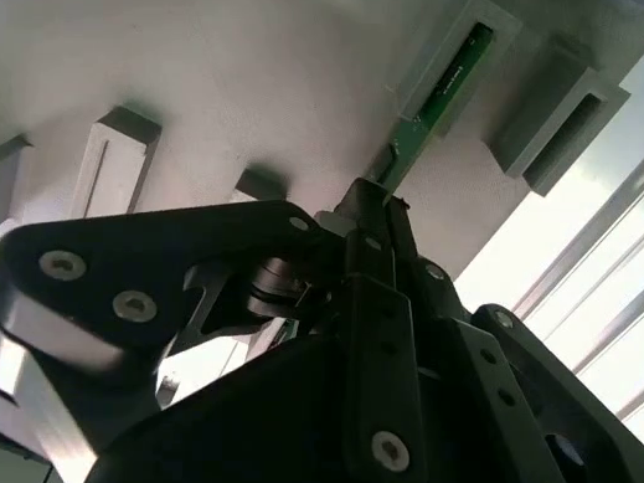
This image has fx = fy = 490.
Say which is more distant from the camera: pixel (21,45) or pixel (583,265). pixel (583,265)
What distance separates pixel (487,229) from the camera, in inches? Roughly is fine. 7
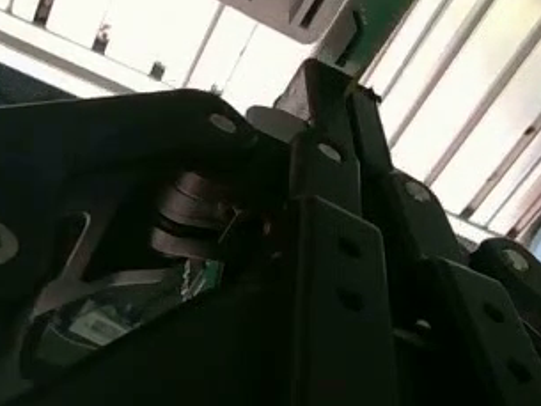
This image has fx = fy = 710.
Say which is more distant from the camera: pixel (188,171) or pixel (493,387). pixel (188,171)
What distance separates pixel (504,366) from the camera, in inches? Roughly is fine. 3
